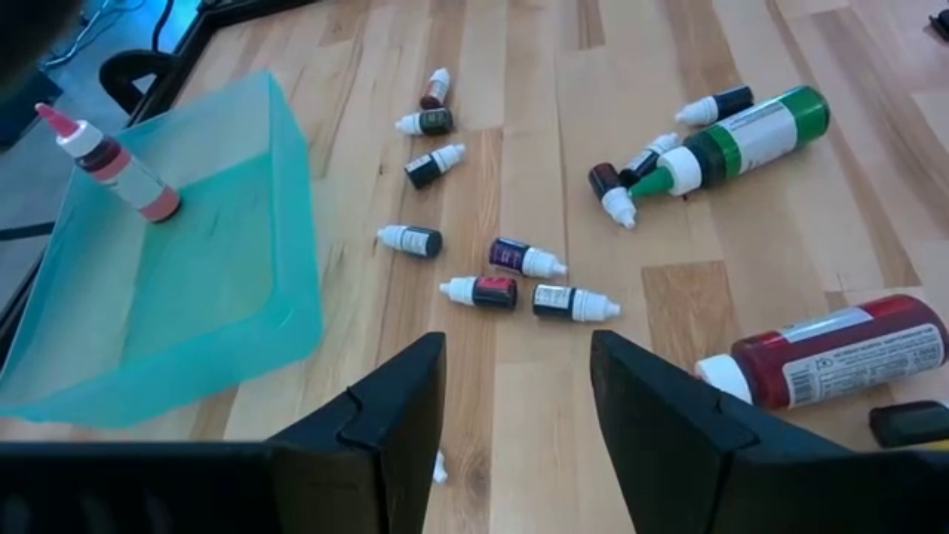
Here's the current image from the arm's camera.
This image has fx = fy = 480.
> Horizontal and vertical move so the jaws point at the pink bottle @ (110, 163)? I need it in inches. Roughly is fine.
12 left / 0 up
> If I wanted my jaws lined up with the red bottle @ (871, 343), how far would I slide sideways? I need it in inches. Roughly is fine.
6 right
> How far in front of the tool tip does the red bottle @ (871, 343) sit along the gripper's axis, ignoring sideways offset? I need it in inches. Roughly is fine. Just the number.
3
